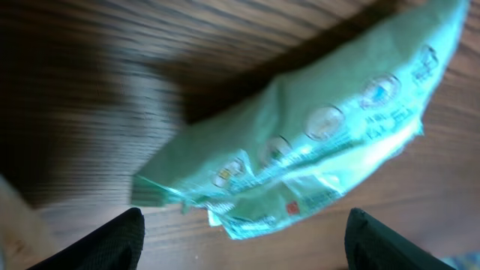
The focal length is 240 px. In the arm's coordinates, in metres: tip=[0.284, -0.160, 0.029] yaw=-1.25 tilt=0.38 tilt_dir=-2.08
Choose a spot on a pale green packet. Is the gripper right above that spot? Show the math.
Pale green packet: pixel (260, 165)
Where the gripper would land: (235, 210)
Error right in the picture ~ 0.009 m
Error up in the picture ~ 0.027 m
Picture right, in the arm's axes = (cos(yaw), sin(yaw)) = (cos(-1.25), sin(-1.25)) = (0.315, -0.949)
Picture up, in the arm's axes = (-sin(yaw), cos(yaw)) = (0.949, 0.315)
Move = error right * picture right + error up * picture up = 0.009 * (0.315, -0.949) + 0.027 * (0.949, 0.315) = (0.028, 0.000) m
New position = tip + move = (0.284, -0.160) + (0.028, 0.000) = (0.312, -0.160) m
Length of the move = sqrt(0.028**2 + 0.000**2) = 0.028 m
Lined up (within 0.02 m)? 0.028 >= 0.02, so no
